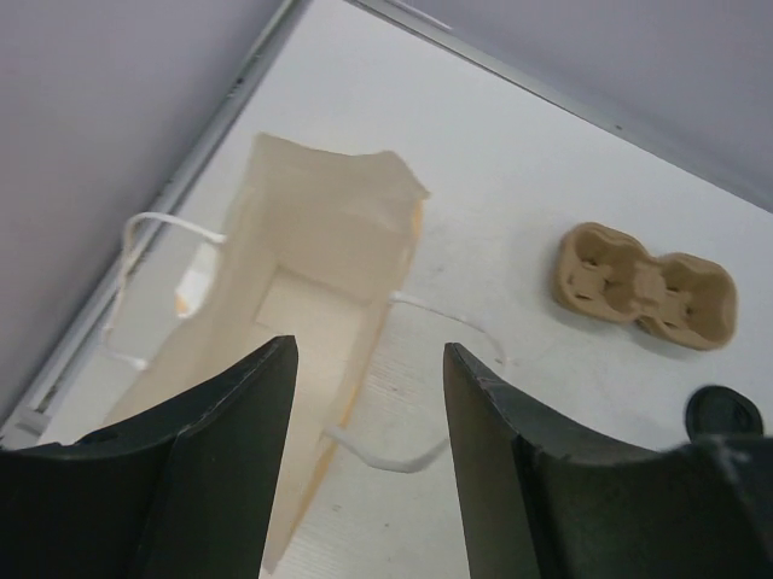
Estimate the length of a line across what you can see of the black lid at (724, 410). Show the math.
Physical size: about 8.3 cm
Endpoints: (685, 413), (756, 408)
Size in pixels = sqrt((756 - 685)^2 + (413 - 408)^2) = 71 px
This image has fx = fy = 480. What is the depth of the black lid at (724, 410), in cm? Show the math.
Depth = focal length * physical size / size in pixels = 480 * 8.3 / 71 = 56.1 cm
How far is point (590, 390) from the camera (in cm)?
53.9
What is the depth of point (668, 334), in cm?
51.0
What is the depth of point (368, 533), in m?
0.467
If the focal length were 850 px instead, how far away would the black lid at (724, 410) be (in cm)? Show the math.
Depth = focal length * physical size / size in pixels = 850 * 8.3 / 71 = 99.4 cm
